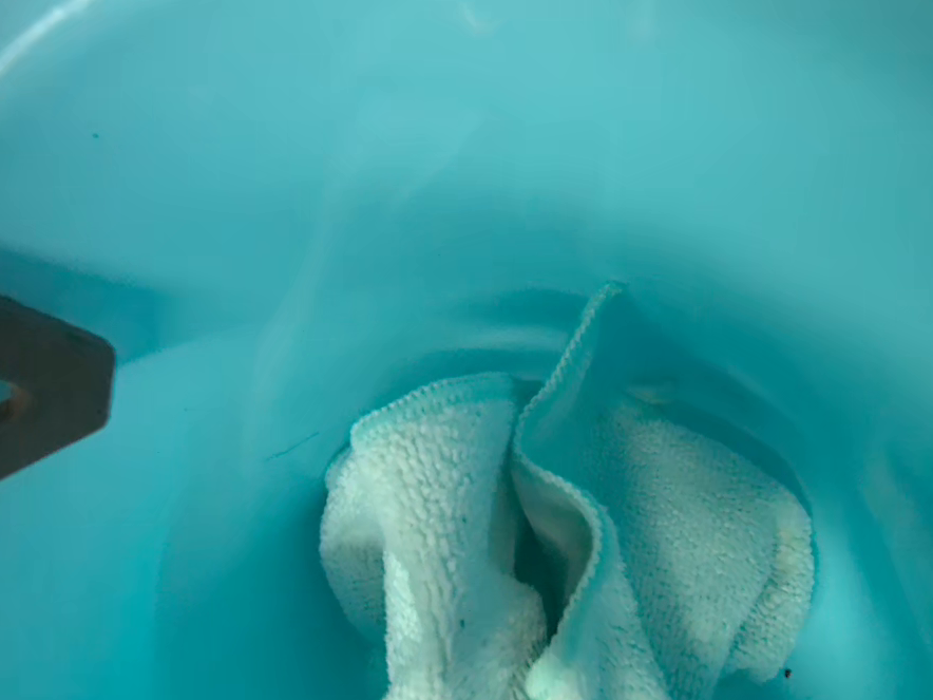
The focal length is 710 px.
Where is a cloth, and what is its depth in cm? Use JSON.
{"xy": [667, 597], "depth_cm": 18.3}
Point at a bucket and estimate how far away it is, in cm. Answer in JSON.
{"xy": [807, 156], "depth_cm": 8.6}
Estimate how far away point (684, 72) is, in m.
0.08
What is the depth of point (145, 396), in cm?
13.4
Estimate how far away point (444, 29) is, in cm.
8.9
